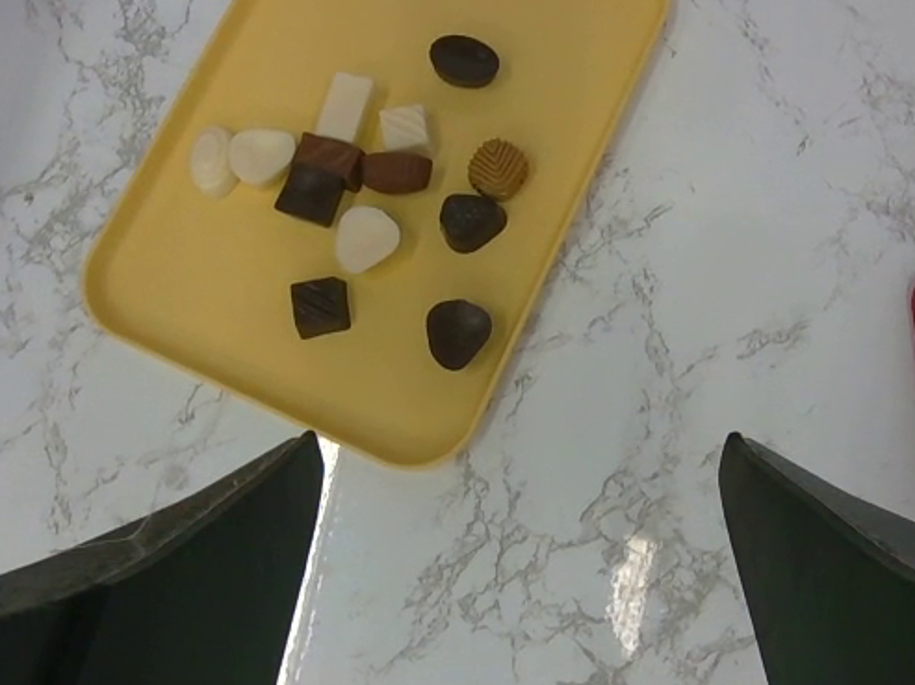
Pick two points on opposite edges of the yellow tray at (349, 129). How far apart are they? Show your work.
True span ~ 22.2 cm
Edges: (201, 59), (566, 232)
Apparent span = sqrt((566 - 201)**2 + (232 - 59)**2) = 404 px
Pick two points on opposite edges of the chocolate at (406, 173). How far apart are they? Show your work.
True span ~ 3.5 cm
Edges: (362, 173), (431, 173)
Apparent span = 431 - 362 = 69 px
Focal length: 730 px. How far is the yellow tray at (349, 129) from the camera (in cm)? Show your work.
Distance from the camera = focal length * true span / apparent span = 730 * 22.2 / 404 = 40.1 cm
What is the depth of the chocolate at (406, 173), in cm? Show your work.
Distance from the camera = focal length * true span / apparent span = 730 * 3.5 / 69 = 37.0 cm
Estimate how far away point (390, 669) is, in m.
0.344
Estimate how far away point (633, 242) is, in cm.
37.6
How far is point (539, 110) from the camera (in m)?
0.388
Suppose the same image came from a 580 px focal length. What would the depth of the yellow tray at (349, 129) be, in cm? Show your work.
Distance from the camera = focal length * true span / apparent span = 580 * 22.2 / 404 = 31.9 cm
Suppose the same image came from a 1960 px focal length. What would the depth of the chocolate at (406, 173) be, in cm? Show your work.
Distance from the camera = focal length * true span / apparent span = 1960 * 3.5 / 69 = 99.4 cm
